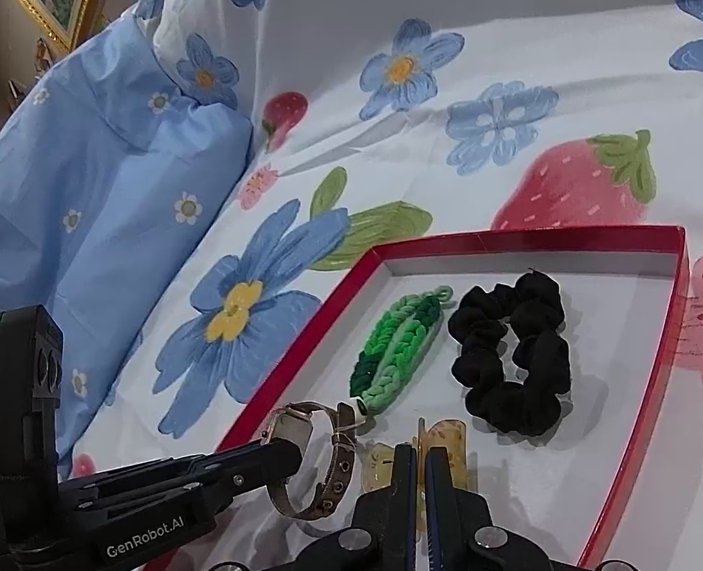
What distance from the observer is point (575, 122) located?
0.824 feet

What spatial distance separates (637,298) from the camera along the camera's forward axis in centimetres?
14.9

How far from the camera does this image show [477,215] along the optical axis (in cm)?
27.9

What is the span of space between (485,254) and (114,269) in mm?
567

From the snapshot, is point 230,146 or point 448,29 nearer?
point 448,29

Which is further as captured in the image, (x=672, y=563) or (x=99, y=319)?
(x=99, y=319)

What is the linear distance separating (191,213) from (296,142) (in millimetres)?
200

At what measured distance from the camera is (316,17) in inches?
17.84

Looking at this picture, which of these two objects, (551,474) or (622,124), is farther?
(622,124)

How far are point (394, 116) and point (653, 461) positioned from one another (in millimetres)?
395

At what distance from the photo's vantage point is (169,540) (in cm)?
10.8

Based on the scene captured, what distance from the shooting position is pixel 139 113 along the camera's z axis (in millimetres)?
713

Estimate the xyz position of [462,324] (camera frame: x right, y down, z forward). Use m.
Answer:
(0.052, 0.018, 0.189)

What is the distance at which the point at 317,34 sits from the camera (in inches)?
18.70

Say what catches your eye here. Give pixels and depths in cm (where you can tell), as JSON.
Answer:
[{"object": "blue pillow", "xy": [92, 212], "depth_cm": 67.7}, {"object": "green braided bracelet", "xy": [397, 350]}, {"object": "black scrunchie", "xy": [513, 352]}, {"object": "red-rimmed box", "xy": [654, 399], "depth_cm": 10.1}, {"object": "wristwatch", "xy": [299, 426], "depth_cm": 19.5}]

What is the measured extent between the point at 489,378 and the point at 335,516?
3.78 inches

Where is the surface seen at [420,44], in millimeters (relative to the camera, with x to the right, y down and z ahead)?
(66, -277, 407)

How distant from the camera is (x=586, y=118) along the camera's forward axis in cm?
24.4
